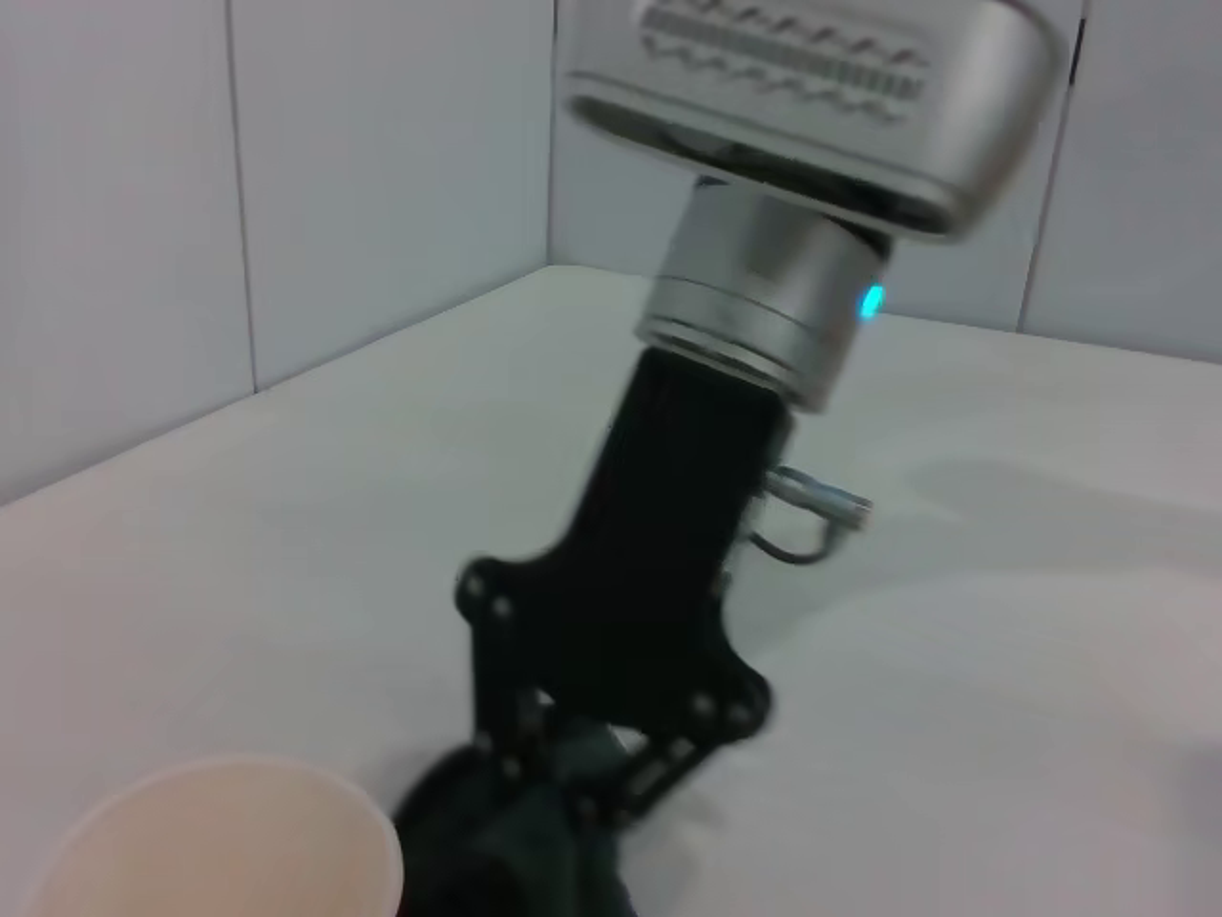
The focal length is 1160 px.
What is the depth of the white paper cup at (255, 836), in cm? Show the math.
Actual span ≈ 6.6 cm
Endpoints: (67, 836), (396, 836)
Span in pixels = 396 - 67 = 329 px
Depth = focal length × actual span / span in pixels = 1160 × 6.6 / 329 = 23.3 cm
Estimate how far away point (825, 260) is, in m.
0.275
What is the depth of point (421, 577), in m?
0.495
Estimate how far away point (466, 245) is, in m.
0.866
